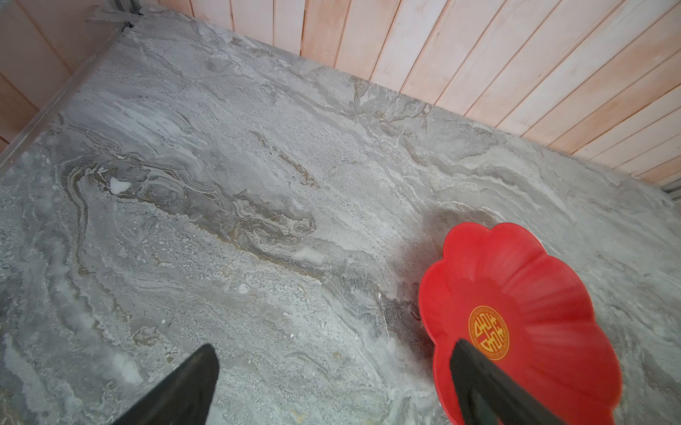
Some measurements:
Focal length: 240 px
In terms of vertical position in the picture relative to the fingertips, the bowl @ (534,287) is further up.
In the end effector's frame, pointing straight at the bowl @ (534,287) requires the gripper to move down.
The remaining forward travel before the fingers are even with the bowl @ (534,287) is 0.186 m.
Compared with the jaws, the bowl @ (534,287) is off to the right.
